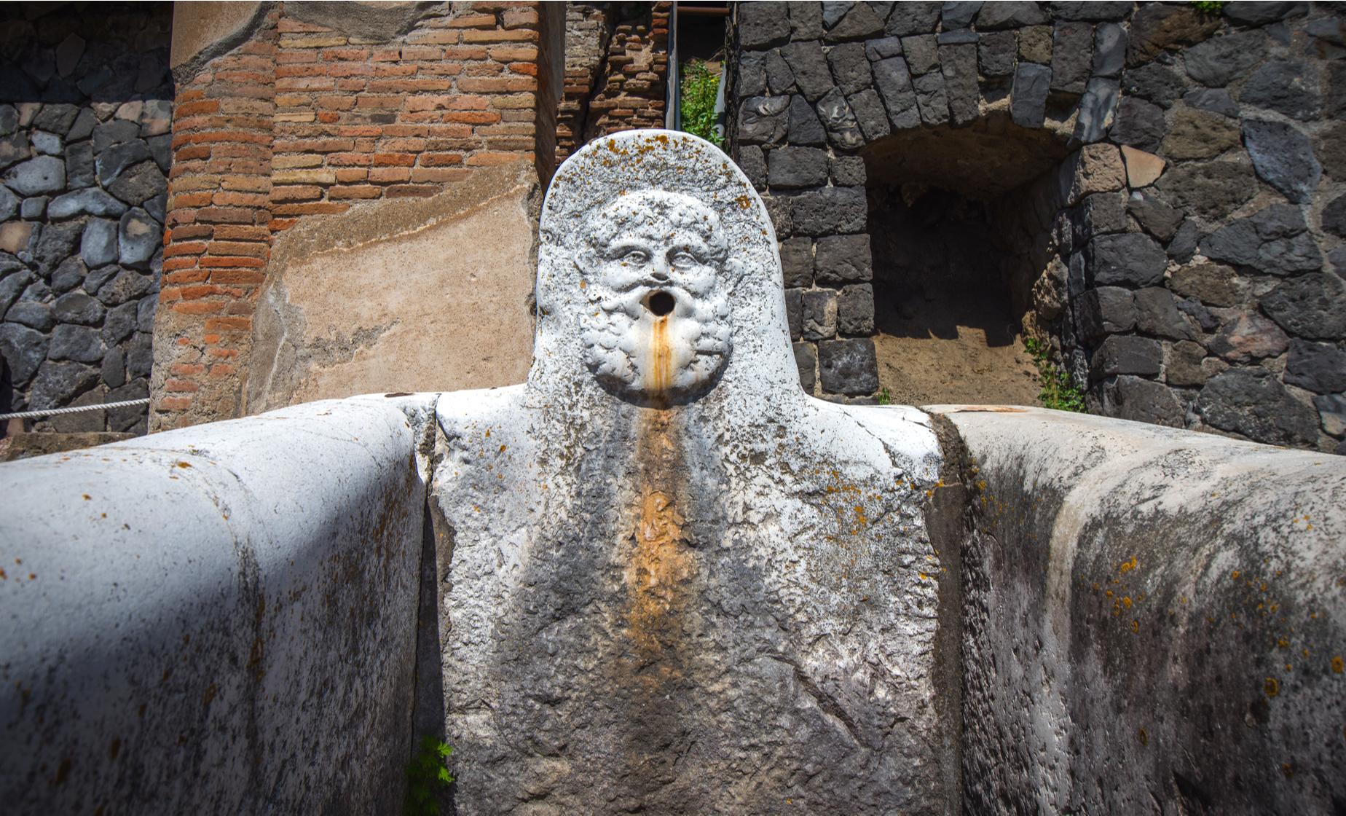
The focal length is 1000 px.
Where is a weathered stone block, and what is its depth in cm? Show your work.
Position in the image: (1266, 242)
Edge pixels: (1202, 241), (1317, 244)
Apparent span = √((1317 - 1202)² + (244 - 241)²) = 115 px
Real span ≈ 28.3 cm
Depth = focal length · real span / apparent span = 1000 · 28.3 / 115 = 246.1 cm
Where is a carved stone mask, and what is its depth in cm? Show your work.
Position in the image: (655, 296)
Edge pixels: (652, 191), (657, 404)
Apparent span = √((657 - 652)² + (404 - 191)²) = 213 px
Real span ≈ 23.4 cm
Depth = focal length · real span / apparent span = 1000 · 23.4 / 213 = 109.9 cm
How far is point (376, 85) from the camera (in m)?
1.937
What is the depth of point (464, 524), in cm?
110.0
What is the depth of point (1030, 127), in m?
2.601
